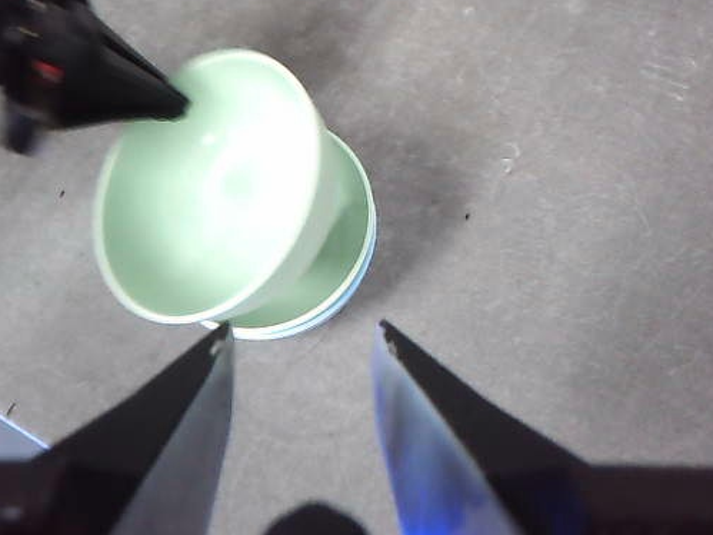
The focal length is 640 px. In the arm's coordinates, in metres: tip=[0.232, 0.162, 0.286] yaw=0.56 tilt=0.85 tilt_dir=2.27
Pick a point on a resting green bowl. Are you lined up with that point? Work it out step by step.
Resting green bowl: pixel (216, 208)
Going straight down, the gripper lands at: (374, 471)
Offset right in the picture ≈ -0.077 m
Offset up in the picture ≈ 0.127 m
Picture right, in the arm's axes = (cos(yaw), sin(yaw)) = (cos(0.56), sin(0.56)) = (0.847, 0.531)
Picture up, in the arm's axes = (-sin(yaw), cos(yaw)) = (-0.531, 0.847)
Move = offset right · picture right + offset up · picture up = -0.077 · (0.847, 0.531) + 0.127 · (-0.531, 0.847) = (-0.133, 0.067) m
Target = tip + move = (0.232, 0.162) + (-0.133, 0.067) = (0.099, 0.229) m
Length of the move = √((-0.133)² + 0.067²) = 0.149 m
Lined up (within 0.02 m)? 0.149 ≥ 0.02, so no
